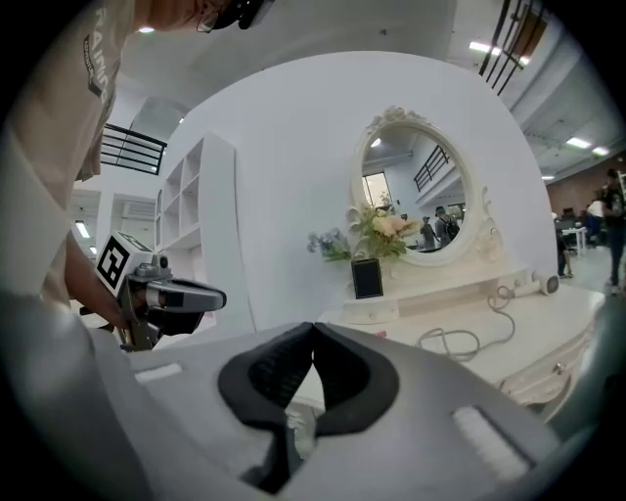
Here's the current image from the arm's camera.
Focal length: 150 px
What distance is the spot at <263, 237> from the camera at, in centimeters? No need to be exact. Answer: 82
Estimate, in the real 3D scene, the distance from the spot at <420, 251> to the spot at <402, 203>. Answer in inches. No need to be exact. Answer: 9
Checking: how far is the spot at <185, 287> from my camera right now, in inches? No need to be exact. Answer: 6
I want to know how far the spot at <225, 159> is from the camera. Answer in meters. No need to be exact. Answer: 0.84
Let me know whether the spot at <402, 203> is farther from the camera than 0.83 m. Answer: no
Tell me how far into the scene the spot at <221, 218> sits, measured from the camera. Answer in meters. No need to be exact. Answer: 0.79
